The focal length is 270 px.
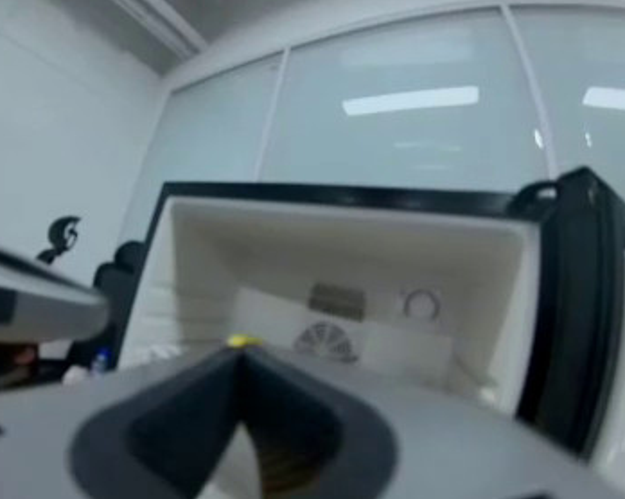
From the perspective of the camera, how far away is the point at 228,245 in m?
0.43

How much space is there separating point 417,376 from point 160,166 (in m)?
1.67

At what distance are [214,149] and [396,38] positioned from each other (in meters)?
1.01

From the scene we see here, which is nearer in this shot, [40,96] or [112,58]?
[40,96]

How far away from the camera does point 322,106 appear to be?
1.05m

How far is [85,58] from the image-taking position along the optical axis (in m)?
1.06

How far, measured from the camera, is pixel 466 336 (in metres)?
0.29

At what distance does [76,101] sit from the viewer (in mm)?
1089

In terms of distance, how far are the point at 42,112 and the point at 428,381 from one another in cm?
199.1

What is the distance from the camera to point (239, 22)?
1.47m

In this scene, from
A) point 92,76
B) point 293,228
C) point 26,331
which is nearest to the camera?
point 26,331

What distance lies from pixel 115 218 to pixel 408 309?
1.83 metres

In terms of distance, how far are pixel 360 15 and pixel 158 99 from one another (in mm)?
1525

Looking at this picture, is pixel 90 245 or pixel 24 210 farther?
pixel 90 245

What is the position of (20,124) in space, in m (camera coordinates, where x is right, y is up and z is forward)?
(-1.556, 0.661, 0.824)

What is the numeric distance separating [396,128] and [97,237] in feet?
5.83

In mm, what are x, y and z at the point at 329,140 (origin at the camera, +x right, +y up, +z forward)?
(77, 412, 1006)

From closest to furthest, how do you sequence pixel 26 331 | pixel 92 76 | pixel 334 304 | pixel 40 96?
pixel 26 331, pixel 334 304, pixel 40 96, pixel 92 76

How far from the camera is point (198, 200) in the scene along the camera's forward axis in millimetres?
281

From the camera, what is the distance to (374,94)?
973mm

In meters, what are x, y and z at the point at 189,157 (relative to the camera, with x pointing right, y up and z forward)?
(-0.669, 0.514, 1.334)

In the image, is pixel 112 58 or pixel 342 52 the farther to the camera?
pixel 112 58

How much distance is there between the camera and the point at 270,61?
49.45 inches
